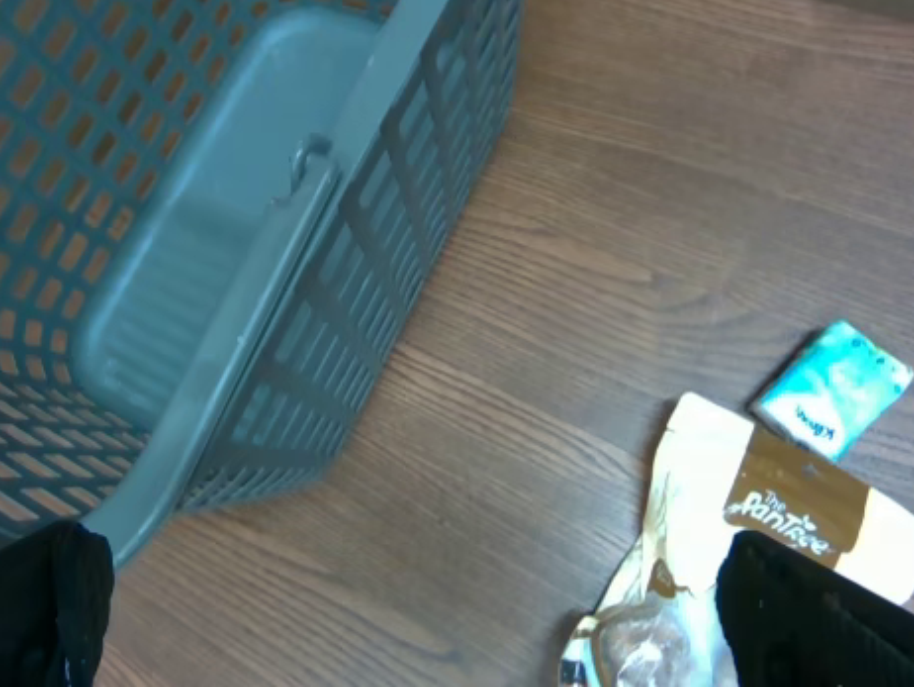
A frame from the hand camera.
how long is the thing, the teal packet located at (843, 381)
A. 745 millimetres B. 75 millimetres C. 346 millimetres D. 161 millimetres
B.

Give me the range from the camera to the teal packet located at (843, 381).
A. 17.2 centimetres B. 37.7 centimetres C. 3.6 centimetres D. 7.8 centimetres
B.

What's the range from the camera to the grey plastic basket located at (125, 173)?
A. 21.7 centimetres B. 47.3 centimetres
B.

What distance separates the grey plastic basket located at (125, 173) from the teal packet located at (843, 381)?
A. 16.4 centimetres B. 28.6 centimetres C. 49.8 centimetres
C.

